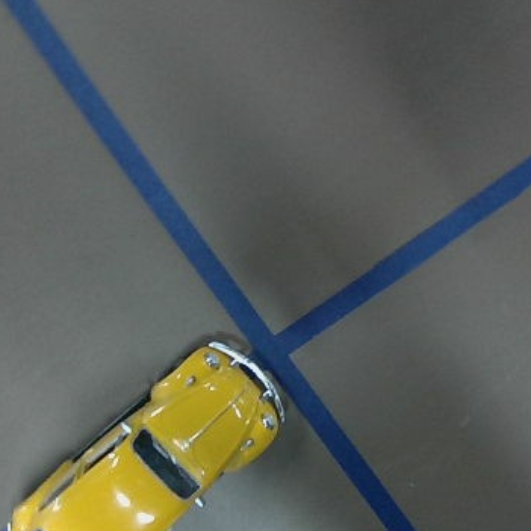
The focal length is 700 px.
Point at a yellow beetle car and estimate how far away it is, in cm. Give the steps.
Position in the image: (211, 416)
Endpoints: (108, 428), (182, 514)
Span in the image = sqrt((182 - 108)^2 + (514 - 428)^2) = 113 px
Actual span: about 4.5 cm
Depth = focal length * actual span / span in the image = 700 * 4.5 / 113 = 27.9 cm
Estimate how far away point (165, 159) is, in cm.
27.5
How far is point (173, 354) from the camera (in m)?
0.29
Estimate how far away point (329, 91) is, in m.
0.28
